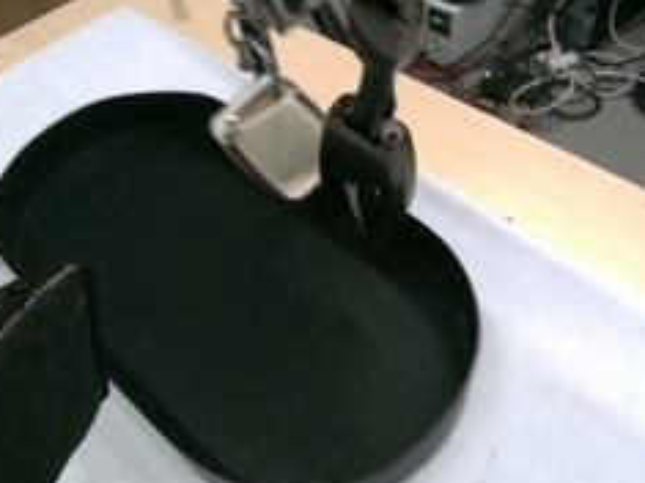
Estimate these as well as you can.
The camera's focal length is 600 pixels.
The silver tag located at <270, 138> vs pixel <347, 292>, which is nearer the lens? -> the silver tag located at <270, 138>
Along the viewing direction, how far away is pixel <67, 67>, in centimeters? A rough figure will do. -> 46 cm
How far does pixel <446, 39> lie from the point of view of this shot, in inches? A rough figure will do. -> 55 in
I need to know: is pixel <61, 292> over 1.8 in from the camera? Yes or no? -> yes
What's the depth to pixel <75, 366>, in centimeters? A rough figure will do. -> 8 cm
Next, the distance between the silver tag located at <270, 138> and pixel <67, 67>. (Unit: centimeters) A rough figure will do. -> 30 cm
